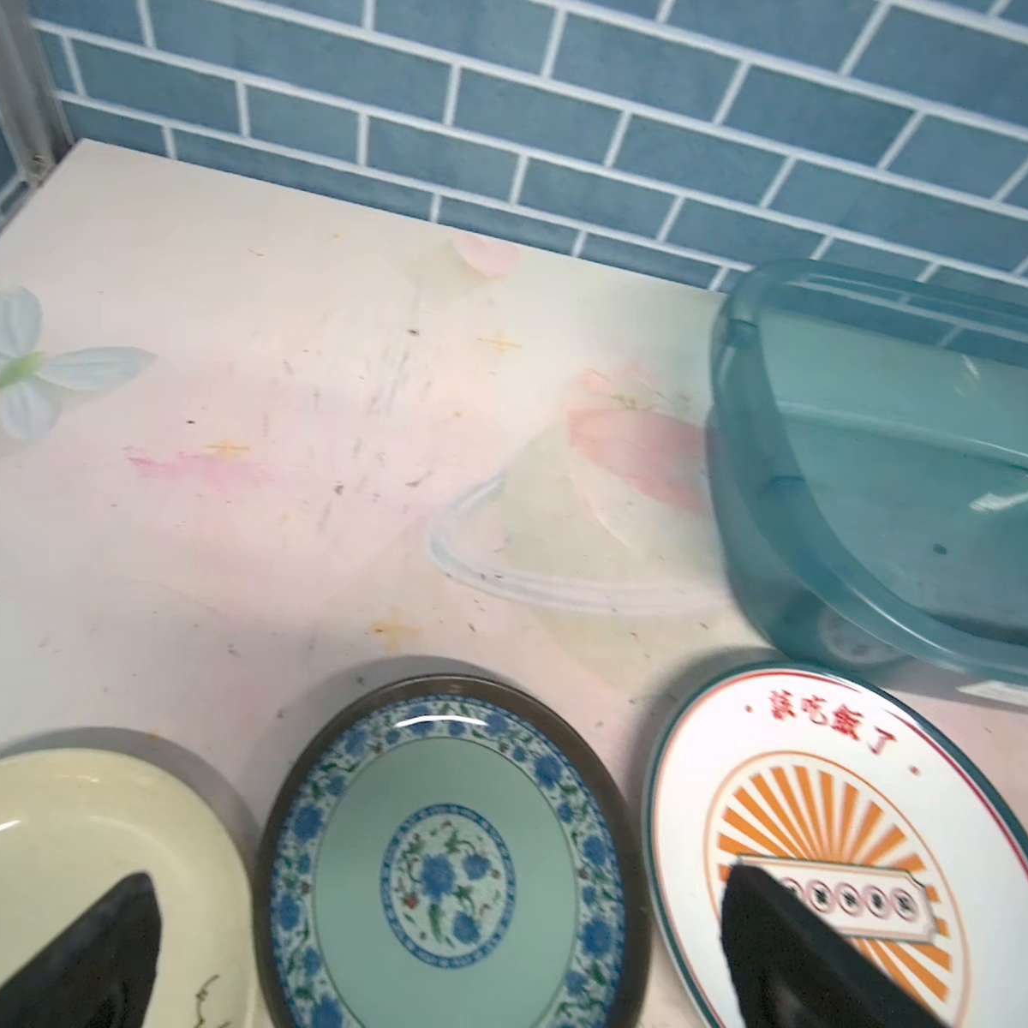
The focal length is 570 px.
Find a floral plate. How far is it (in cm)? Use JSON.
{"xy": [451, 869], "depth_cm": 23.4}
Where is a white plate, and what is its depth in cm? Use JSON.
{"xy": [805, 779], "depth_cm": 28.0}
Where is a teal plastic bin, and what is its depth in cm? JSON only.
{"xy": [1000, 483], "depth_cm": 41.2}
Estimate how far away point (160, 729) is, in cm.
24.5
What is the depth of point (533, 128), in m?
0.430
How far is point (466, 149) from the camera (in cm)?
44.7
